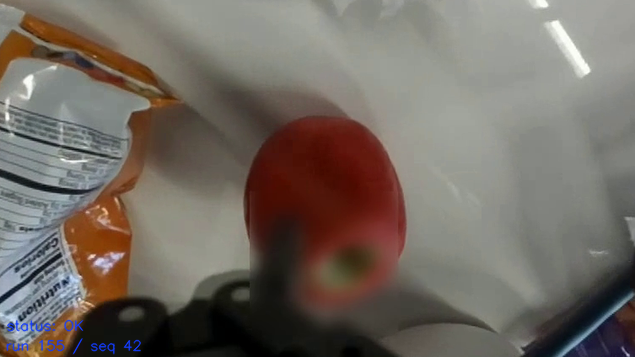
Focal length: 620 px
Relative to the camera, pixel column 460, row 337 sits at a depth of 37.7 centimetres.
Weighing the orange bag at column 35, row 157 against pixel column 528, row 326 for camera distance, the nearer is the orange bag at column 35, row 157.
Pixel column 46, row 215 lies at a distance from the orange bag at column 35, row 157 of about 2.2 centimetres.
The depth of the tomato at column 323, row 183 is 23.8 centimetres.
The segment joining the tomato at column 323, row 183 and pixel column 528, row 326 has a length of 21.7 centimetres.
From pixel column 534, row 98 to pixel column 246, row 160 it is 13.7 centimetres.
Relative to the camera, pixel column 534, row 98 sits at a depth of 26.7 centimetres.
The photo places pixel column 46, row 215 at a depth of 23.2 centimetres.
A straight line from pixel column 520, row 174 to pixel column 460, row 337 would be 12.8 centimetres long.
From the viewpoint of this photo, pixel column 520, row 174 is 29.9 centimetres away.
